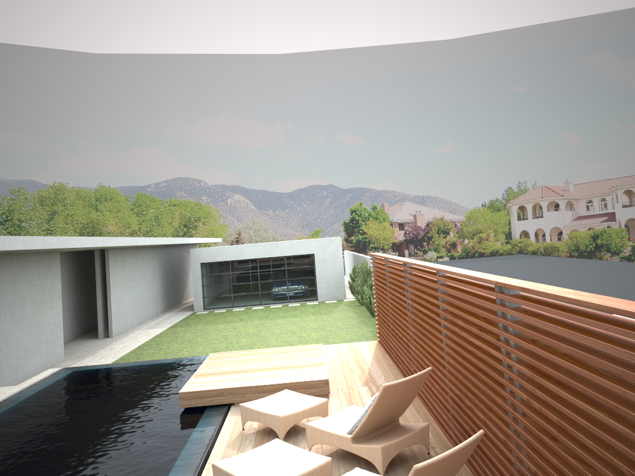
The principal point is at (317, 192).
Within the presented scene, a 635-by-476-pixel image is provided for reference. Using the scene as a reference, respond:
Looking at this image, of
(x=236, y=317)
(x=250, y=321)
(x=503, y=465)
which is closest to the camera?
(x=503, y=465)

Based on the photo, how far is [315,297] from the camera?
2465cm

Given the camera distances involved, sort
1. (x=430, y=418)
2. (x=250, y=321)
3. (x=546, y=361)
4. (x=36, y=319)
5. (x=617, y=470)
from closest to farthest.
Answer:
(x=617, y=470) → (x=546, y=361) → (x=430, y=418) → (x=36, y=319) → (x=250, y=321)

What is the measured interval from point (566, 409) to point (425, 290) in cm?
319

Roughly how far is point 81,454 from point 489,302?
4768 mm

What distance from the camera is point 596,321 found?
8.15 ft

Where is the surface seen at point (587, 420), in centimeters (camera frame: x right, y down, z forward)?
(132, 112, 268)

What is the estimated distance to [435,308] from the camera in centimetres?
567

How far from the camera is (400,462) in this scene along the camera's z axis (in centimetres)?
509

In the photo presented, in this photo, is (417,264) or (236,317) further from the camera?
(236,317)

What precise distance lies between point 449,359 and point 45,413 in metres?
5.86

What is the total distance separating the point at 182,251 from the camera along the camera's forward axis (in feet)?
97.1

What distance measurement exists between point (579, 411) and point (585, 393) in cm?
23

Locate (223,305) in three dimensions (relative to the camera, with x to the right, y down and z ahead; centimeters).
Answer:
(-421, 507, 2454)

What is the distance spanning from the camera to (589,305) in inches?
99.8

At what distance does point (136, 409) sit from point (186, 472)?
101 inches

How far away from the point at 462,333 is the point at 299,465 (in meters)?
1.75

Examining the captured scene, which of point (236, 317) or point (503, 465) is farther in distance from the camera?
point (236, 317)

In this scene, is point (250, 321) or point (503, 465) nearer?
point (503, 465)

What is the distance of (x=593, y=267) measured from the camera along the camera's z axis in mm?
35035

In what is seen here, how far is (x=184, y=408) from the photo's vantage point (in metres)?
7.39

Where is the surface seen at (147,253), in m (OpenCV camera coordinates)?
(-7.17, 2.58, 23.07)

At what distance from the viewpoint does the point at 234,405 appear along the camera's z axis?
24.0ft
